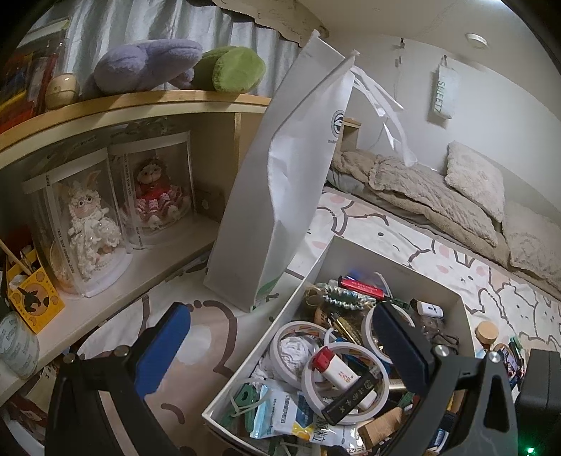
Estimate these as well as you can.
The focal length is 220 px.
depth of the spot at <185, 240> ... 40.6 cm.
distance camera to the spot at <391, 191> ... 77.7 cm.
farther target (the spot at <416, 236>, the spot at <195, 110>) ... The spot at <416, 236>.
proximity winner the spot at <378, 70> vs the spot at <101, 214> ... The spot at <101, 214>.
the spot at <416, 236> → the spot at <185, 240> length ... 69.5 cm.
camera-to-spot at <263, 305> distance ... 32.7 cm.
